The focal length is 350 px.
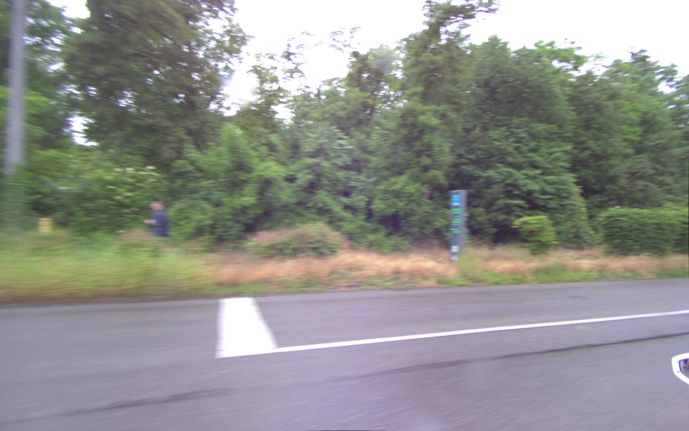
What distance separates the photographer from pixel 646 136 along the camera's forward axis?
21.5 m

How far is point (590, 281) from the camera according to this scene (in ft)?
29.3

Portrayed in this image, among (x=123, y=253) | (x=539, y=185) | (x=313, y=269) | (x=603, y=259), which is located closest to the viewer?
(x=123, y=253)

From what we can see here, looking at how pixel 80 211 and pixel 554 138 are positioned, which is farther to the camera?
pixel 554 138

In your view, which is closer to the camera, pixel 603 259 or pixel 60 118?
pixel 603 259

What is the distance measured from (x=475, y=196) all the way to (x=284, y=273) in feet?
41.1

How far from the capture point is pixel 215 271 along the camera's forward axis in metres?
7.22

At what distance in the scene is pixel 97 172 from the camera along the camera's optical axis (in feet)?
41.3

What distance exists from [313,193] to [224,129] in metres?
4.27

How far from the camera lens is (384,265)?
8.46 metres

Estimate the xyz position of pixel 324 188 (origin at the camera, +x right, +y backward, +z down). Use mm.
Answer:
(-947, -14902, -1199)

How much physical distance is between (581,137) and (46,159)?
28434 millimetres

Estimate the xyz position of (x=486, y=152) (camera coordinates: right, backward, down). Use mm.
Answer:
(7545, -19130, -3414)

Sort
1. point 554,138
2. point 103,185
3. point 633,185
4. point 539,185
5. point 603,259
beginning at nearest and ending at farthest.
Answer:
point 603,259
point 103,185
point 539,185
point 554,138
point 633,185

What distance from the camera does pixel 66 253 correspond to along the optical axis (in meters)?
6.31

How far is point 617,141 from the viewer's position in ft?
68.9

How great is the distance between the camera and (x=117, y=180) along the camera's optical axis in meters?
13.8

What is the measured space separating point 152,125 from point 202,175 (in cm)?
381

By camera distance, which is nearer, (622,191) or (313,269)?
(313,269)

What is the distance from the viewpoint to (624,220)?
11740 millimetres

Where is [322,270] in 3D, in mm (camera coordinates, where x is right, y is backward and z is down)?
(-547, -7984, 1138)

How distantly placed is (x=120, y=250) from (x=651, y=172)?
27.3 meters

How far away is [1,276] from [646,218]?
1684 cm
